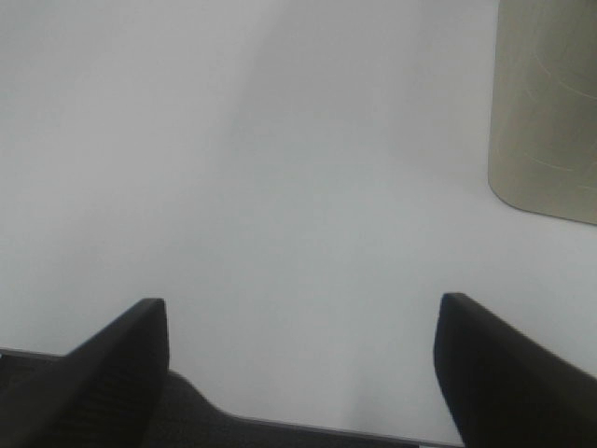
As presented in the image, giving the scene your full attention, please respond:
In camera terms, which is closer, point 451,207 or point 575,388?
point 575,388

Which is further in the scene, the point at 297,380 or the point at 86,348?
the point at 297,380

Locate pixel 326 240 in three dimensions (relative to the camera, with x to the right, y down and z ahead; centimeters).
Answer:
(2.2, 2.6, 36.9)

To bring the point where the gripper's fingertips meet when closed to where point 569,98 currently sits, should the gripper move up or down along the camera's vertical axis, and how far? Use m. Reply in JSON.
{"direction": "up", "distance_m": 0.096}

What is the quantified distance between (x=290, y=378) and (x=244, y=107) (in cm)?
24.6

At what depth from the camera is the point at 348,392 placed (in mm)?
311

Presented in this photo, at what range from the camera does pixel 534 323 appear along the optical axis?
339mm

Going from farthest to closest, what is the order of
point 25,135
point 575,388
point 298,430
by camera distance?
point 25,135
point 298,430
point 575,388

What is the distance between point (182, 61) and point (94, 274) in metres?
0.232

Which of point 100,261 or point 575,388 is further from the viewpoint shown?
point 100,261

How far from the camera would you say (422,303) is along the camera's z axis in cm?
34.4

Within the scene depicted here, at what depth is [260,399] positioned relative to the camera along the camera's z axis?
308 mm

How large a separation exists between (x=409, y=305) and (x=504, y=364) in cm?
26.4

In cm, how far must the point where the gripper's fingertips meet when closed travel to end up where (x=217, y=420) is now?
21.5

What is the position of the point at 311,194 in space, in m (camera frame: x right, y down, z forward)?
(0.010, -0.011, 0.390)

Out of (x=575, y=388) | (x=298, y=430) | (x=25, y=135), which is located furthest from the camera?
(x=25, y=135)

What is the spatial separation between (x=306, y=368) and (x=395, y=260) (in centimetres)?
10.6

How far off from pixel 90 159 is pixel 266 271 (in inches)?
7.30

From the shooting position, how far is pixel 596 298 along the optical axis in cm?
35.0

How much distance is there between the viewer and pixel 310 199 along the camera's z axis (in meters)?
0.388

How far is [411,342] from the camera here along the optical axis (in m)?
0.329

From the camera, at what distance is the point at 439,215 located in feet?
1.258

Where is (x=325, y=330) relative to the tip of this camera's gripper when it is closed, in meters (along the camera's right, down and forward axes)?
(0.019, 0.056, 0.211)

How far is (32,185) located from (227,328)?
0.677 feet

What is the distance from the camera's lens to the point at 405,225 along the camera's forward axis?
378mm

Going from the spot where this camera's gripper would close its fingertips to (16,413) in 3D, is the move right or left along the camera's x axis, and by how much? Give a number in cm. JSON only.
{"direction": "left", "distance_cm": 4.2}

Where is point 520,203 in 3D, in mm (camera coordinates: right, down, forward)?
(180, -4, 382)
